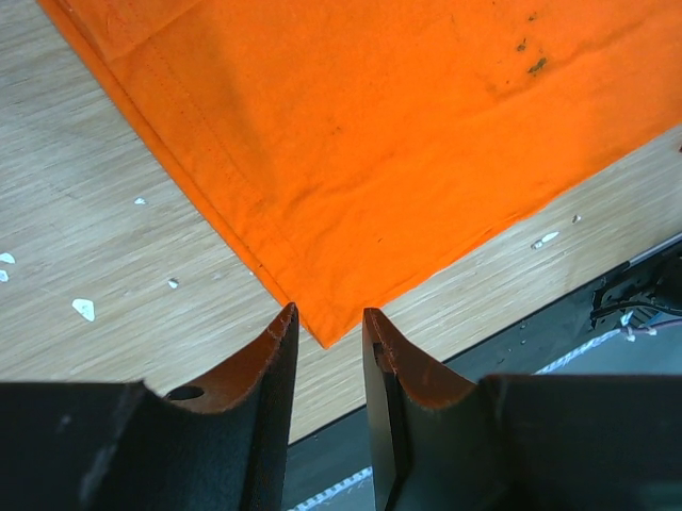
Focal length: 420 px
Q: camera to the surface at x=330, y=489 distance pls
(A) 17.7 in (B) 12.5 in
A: A
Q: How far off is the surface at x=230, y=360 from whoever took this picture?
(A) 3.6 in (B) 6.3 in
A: A
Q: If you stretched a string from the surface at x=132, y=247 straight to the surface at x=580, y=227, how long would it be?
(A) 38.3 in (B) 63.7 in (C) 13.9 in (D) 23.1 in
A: C
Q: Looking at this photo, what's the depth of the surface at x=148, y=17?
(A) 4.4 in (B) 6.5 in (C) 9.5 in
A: B
